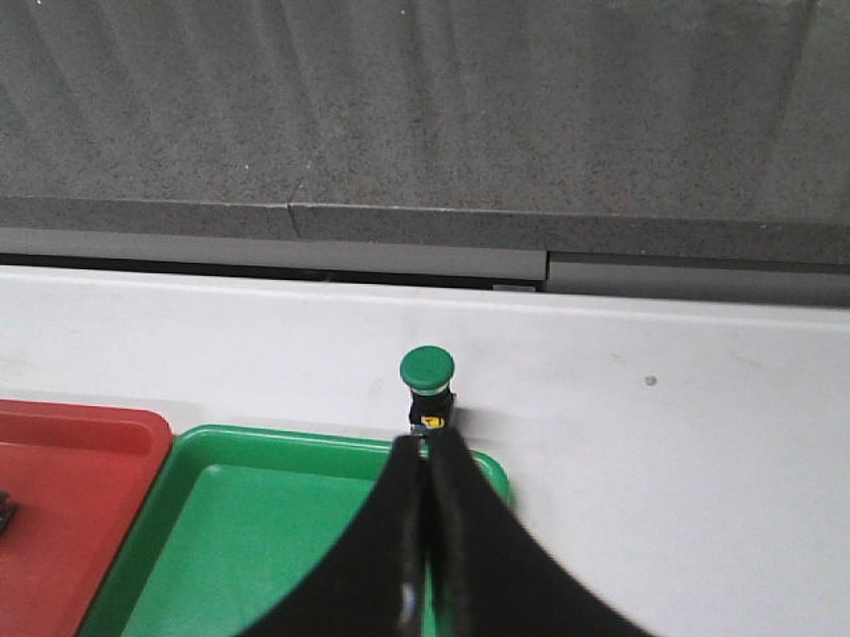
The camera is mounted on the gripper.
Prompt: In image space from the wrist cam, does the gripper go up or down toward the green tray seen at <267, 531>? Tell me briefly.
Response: Direction: down.

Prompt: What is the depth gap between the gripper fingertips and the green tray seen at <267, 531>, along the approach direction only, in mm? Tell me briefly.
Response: 272 mm ahead.

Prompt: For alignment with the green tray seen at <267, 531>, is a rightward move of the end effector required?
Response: nope

